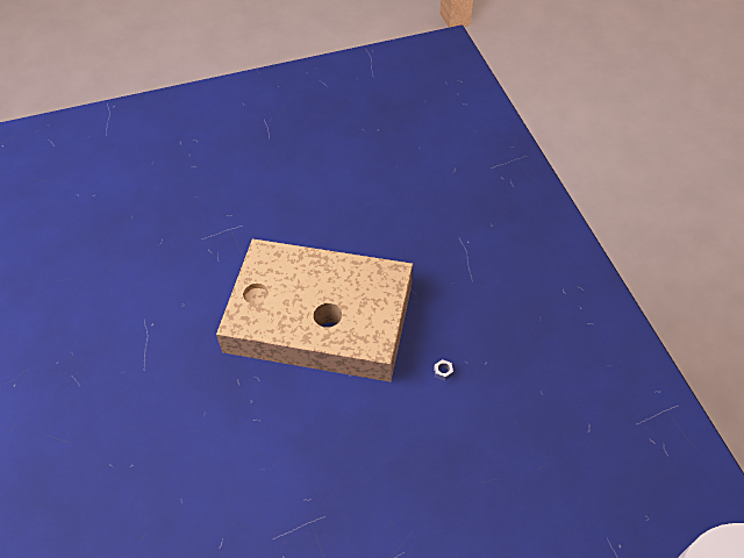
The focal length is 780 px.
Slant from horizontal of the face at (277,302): 0°
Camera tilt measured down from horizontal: 54°
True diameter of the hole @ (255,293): 0.6 inches
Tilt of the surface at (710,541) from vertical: 90°
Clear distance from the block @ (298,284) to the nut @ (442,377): 0.9 inches
